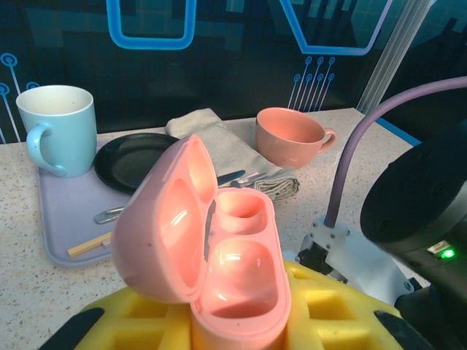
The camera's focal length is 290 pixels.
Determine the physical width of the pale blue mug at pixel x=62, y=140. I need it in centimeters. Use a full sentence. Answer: The pale blue mug at pixel x=62, y=140 is approximately 8.5 cm in width.
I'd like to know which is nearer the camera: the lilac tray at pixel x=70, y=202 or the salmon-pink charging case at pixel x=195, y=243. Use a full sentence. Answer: Measured from the camera, the closer of the lilac tray at pixel x=70, y=202 and the salmon-pink charging case at pixel x=195, y=243 is the salmon-pink charging case.
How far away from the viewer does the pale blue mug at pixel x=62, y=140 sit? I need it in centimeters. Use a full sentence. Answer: The distance between the lens and the pale blue mug at pixel x=62, y=140 is 34.4 cm.
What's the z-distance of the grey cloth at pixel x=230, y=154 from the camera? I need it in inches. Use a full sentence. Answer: The depth of the grey cloth at pixel x=230, y=154 is 18.4 in.
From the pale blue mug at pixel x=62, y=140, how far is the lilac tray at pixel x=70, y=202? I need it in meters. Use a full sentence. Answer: The segment joining the pale blue mug at pixel x=62, y=140 and the lilac tray at pixel x=70, y=202 has a length of 0.078 m.
